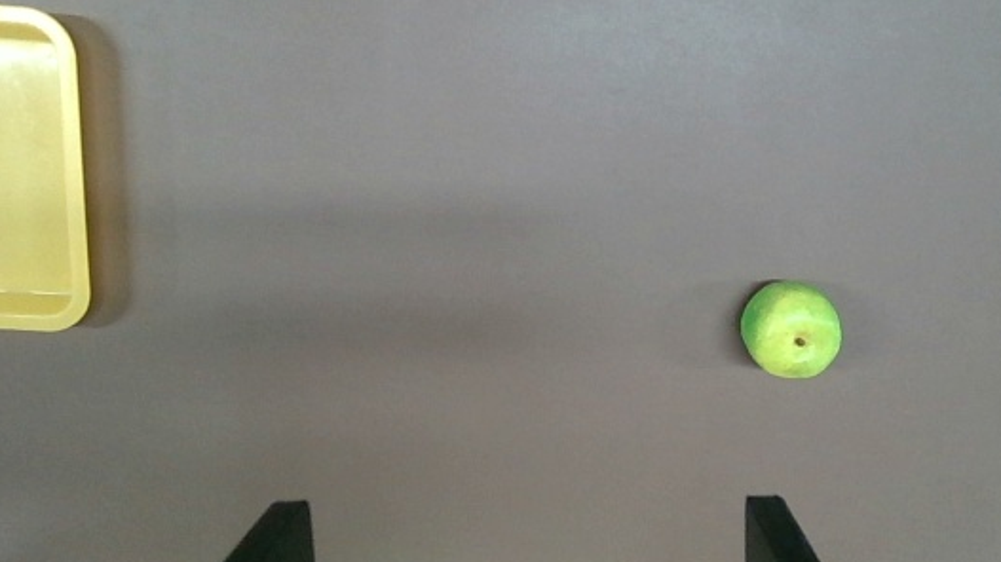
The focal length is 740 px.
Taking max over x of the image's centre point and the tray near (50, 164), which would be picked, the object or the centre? The centre.
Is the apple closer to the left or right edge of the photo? Right.
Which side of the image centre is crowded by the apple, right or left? Right.
